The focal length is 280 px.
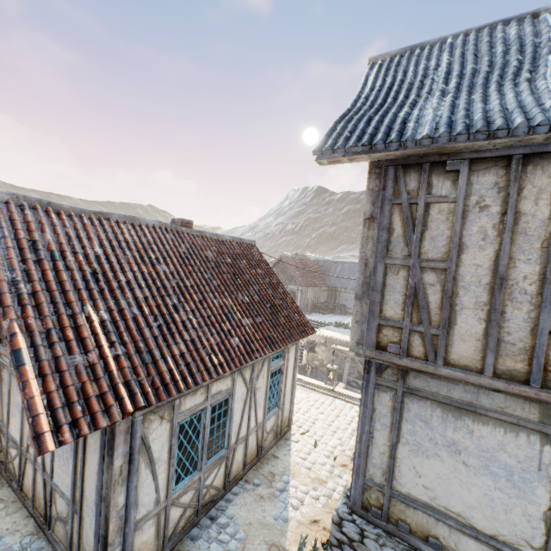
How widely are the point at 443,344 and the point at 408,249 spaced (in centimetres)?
138

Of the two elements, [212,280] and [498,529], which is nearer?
[498,529]

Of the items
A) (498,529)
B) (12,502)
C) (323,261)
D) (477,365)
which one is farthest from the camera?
(323,261)

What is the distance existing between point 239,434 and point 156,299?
369 centimetres

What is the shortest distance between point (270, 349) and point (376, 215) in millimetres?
4449

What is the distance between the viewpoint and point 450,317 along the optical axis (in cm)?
369

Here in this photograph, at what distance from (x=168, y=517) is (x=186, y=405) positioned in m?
1.91

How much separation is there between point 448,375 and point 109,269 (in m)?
5.93

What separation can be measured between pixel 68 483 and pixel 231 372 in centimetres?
316

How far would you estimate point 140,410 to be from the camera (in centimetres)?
409

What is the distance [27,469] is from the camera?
5504mm

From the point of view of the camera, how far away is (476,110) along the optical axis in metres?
3.45

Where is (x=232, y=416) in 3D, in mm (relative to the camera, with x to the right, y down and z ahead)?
(-944, 3118, 6102)

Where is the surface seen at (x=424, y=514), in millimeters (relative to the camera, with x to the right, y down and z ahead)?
(2361, 3777, 4355)

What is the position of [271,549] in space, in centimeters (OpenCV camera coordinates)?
(-7, 509, 511)

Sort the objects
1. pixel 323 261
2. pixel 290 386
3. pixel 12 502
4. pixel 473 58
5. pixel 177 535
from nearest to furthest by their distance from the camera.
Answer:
pixel 473 58, pixel 177 535, pixel 12 502, pixel 290 386, pixel 323 261

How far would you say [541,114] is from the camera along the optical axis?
2902 mm

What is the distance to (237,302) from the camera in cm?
755

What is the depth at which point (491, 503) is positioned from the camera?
3.93 meters

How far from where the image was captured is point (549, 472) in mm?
3619

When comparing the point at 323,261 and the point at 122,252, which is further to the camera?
the point at 323,261

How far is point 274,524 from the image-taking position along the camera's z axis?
18.4 ft

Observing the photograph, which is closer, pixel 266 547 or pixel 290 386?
pixel 266 547
